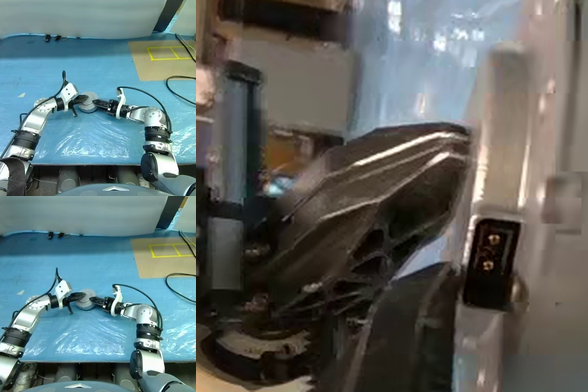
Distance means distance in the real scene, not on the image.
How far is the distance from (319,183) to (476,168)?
0.058 meters

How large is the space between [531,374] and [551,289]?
15 millimetres

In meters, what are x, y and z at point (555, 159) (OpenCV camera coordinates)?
(0.021, -0.005, 0.080)

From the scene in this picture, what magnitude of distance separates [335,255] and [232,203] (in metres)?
0.040

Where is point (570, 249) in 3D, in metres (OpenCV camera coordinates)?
(0.023, 0.007, 0.081)

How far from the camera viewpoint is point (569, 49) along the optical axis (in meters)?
0.084

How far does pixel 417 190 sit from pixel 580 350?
0.043 metres

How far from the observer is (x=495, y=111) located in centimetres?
9.6

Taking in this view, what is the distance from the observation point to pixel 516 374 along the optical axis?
9.0 centimetres

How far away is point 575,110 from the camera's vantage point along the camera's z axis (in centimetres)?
8.1

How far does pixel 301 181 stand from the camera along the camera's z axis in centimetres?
15.5

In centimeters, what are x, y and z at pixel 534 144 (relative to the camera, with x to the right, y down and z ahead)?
(2.0, -0.7, 8.9)

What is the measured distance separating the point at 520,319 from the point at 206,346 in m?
0.117

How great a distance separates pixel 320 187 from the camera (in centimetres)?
14.4

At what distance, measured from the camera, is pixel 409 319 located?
80mm

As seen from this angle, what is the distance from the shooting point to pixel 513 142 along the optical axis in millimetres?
93

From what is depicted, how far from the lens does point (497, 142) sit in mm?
94
